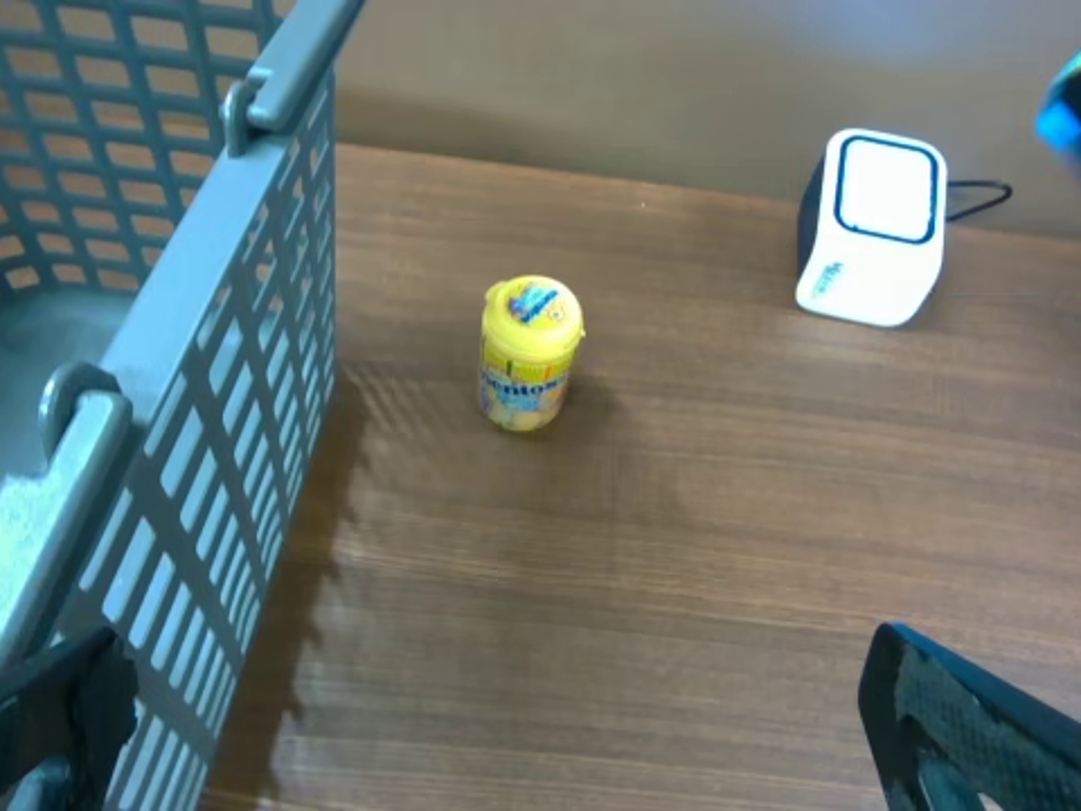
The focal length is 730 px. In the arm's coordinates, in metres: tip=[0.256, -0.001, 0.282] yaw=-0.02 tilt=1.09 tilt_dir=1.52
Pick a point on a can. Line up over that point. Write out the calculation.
Can: at (530, 314)
Spot straight below the gripper: below the picture
Error right in the picture ≈ 0.030 m
Error up in the picture ≈ 0.252 m
Picture right, in the arm's axes = (cos(yaw), sin(yaw)) = (cos(-0.02), sin(-0.02)) = (1.000, -0.020)
Picture up, in the arm's axes = (-sin(yaw), cos(yaw)) = (0.020, 1.000)
Move = error right × picture right + error up × picture up = 0.030 × (1.000, -0.020) + 0.252 × (0.020, 1.000) = (0.035, 0.251) m
Goal = tip + move = (0.256, -0.001) + (0.035, 0.251) = (0.291, 0.250) m
Distance to move = √(0.035² + 0.251²) = 0.253 m
Lined up to begin with (within 0.02 m)? 0.253 ≥ 0.02, so no
